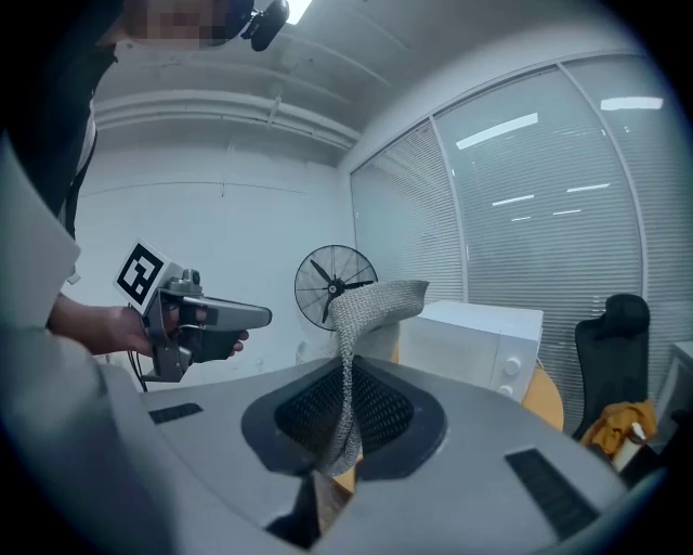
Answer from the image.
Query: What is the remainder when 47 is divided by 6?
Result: The remainder is 5, because 6 times 7 is 42 and 47 minus 42 is 5.
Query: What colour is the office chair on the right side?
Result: Black
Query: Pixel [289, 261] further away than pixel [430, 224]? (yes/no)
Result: yes
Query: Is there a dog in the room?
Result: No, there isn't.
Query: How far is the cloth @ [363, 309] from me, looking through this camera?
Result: 0.4 ft, roughly.
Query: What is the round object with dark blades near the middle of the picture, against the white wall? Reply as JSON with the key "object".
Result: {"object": "fan"}
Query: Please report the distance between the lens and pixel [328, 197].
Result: About 6.1 ft from the camera.
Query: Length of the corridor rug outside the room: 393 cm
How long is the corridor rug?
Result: 393 cm
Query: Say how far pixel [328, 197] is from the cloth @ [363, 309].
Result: About 6.6 ft.
